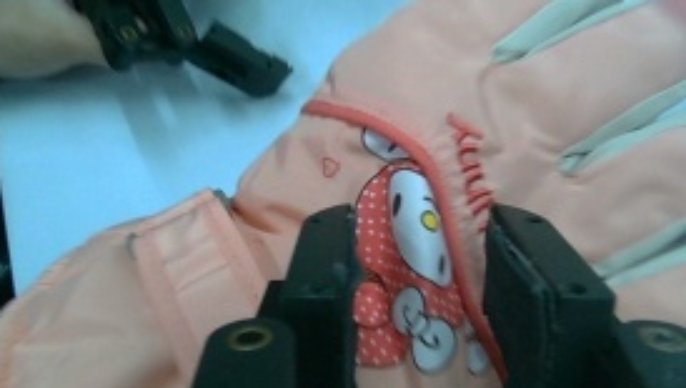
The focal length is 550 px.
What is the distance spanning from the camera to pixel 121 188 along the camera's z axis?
25.7 cm

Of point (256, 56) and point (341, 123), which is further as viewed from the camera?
point (256, 56)

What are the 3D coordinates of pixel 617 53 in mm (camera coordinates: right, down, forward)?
(65, -33, 125)

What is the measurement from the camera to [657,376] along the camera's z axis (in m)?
0.060

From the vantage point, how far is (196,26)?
30.3 centimetres

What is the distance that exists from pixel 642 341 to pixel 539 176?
0.202 feet

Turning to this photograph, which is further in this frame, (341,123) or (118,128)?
(118,128)

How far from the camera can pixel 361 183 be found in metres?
0.123

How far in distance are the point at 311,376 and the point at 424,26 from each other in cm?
9.4

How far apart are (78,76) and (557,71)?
0.265 meters

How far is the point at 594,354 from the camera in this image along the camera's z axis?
0.231ft

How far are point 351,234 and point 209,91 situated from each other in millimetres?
200

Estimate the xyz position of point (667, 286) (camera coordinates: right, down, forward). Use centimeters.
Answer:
(6.5, 1.8, 10.3)

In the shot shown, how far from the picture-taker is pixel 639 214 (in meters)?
0.115

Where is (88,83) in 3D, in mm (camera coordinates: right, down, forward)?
(-134, -58, 299)

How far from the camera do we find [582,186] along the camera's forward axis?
0.120 m

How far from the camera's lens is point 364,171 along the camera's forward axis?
12.4 centimetres

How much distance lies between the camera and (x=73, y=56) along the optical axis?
0.263 meters

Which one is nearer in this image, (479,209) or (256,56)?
(479,209)

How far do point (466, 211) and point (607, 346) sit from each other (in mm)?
49

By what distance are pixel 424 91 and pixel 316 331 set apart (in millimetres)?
73
